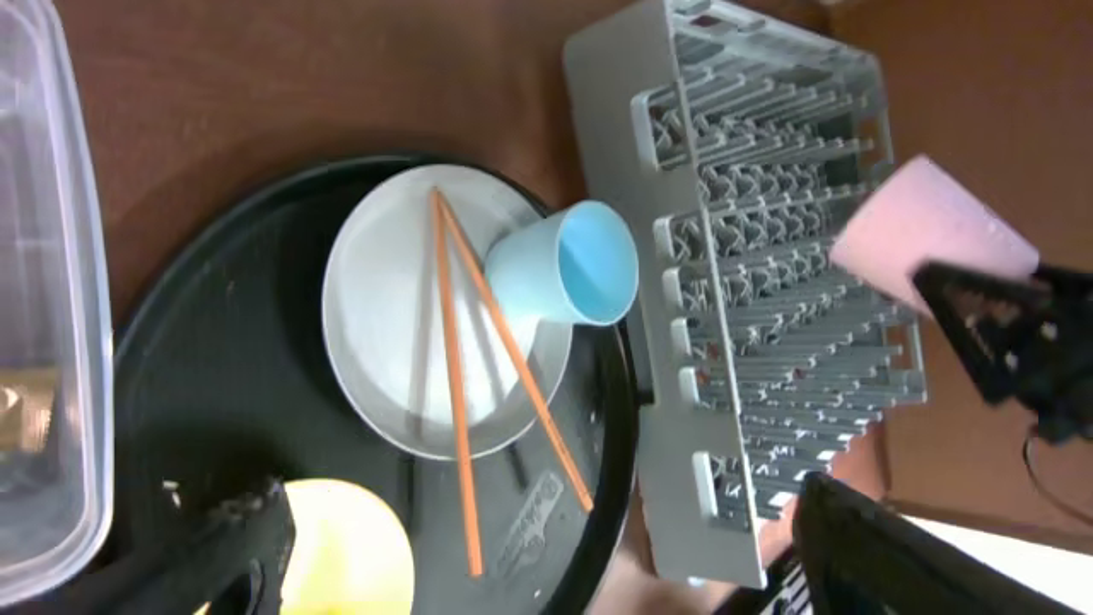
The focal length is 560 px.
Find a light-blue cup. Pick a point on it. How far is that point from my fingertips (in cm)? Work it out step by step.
Where the fingertips would meet: pixel (541, 505), depth ≈ 9.5 cm
Light-blue cup: pixel (590, 289), depth ≈ 37.3 cm
Forward = object depth − fingertip depth = 37.3 − 9.5 = 27.8 cm
Right of the fingertips ≈ 2.9 cm
Down from the fingertips ≈ -4.7 cm
Distance = √(forward² + right² + down²) = √(27.8² + 2.9² + (-4.7)²) = 28.3 cm
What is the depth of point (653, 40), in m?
0.408
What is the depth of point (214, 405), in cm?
27.5
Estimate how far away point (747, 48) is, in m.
0.544
